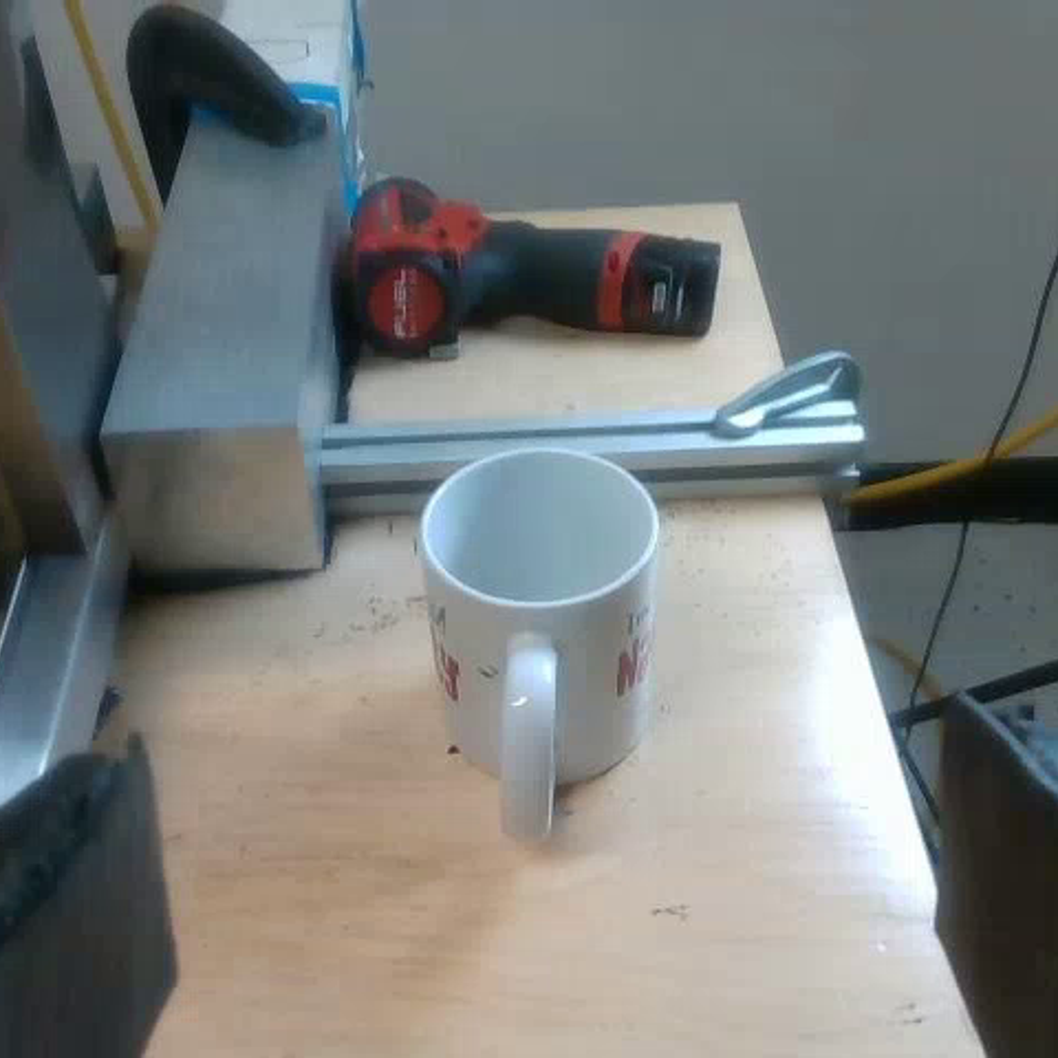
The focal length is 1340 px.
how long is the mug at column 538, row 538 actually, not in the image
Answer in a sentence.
Lengthwise, the mug at column 538, row 538 comes in at around 13.6 cm.
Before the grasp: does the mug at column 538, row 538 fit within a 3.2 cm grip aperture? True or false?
false
